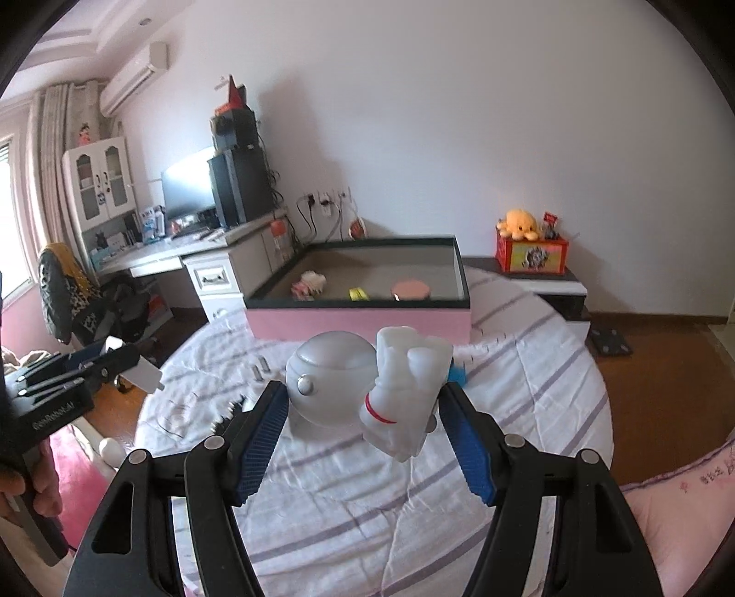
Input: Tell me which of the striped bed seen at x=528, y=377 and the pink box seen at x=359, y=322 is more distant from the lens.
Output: The pink box.
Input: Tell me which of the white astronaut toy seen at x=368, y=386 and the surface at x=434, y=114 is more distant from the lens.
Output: The surface at x=434, y=114.
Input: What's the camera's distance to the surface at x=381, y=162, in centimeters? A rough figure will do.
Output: 122 centimeters.
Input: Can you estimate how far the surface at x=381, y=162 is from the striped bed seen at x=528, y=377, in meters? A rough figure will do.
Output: 1.26 meters.
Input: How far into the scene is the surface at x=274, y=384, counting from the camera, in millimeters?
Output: 111 millimeters.
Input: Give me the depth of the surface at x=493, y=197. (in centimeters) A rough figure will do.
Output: 117 centimeters.
